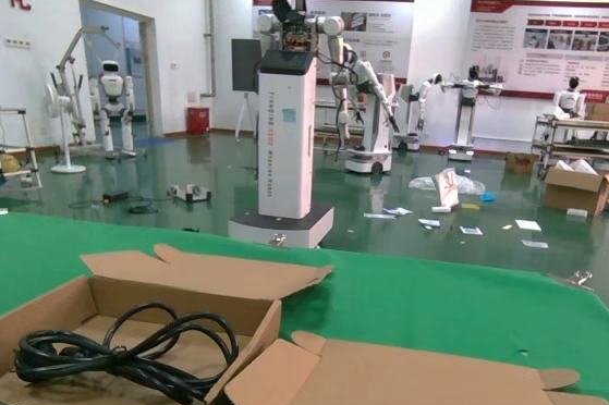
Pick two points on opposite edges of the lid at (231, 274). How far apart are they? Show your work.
Physical span ≈ 31.2 cm
Opposite edges: (84, 255), (311, 285)
Apparent span = sqrt((311 - 84)^2 + (285 - 255)^2) = 229 px
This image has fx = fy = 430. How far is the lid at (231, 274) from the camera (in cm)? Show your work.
Distance = focal length * physical span / apparent span = 430 * 31.2 / 229 = 58.6 cm
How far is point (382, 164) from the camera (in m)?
5.263
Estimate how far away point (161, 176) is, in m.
4.918
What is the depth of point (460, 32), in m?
6.120
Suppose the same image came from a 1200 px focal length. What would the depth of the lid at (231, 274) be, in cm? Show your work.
Distance = focal length * physical span / apparent span = 1200 * 31.2 / 229 = 163.5 cm
